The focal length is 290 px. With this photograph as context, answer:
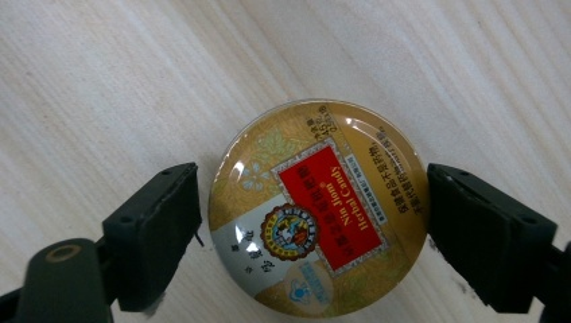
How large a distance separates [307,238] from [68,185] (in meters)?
0.092

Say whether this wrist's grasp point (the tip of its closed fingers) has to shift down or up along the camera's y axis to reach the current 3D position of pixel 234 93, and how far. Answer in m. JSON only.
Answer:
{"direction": "up", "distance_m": 0.031}

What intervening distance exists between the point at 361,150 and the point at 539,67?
94mm

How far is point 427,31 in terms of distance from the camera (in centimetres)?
10.9

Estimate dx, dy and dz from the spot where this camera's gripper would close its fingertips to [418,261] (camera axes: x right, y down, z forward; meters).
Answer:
(0.046, 0.035, 0.008)

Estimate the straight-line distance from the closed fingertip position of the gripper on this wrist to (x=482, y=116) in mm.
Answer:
73

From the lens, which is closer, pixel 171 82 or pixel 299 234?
pixel 299 234

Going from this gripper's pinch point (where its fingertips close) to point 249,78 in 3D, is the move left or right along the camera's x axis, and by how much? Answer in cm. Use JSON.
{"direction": "left", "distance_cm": 2.2}

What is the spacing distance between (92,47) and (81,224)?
0.065 metres

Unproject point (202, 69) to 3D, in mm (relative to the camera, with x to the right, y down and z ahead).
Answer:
(-30, -33, 106)

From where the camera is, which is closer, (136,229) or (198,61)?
(136,229)

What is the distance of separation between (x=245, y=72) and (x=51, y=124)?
7.3cm

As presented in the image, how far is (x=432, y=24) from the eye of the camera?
0.358 ft

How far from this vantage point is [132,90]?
0.105 metres

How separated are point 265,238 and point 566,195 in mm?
130

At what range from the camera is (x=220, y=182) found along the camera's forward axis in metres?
0.076

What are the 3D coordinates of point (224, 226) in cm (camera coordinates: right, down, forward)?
(-1.6, 1.7, 7.7)

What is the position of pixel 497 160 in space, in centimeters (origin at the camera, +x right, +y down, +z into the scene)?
(8.6, 0.0, 11.8)

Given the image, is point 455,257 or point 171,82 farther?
point 171,82

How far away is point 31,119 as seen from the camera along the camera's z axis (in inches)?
4.11

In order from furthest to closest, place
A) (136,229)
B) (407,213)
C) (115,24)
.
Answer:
(115,24)
(407,213)
(136,229)

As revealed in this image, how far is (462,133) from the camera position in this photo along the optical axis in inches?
4.54

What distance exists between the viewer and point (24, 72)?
102 mm

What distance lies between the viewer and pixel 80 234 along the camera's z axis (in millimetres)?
111

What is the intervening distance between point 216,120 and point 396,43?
73 mm

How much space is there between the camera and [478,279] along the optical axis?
0.069 metres

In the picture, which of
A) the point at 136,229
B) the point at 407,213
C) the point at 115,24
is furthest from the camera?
the point at 115,24
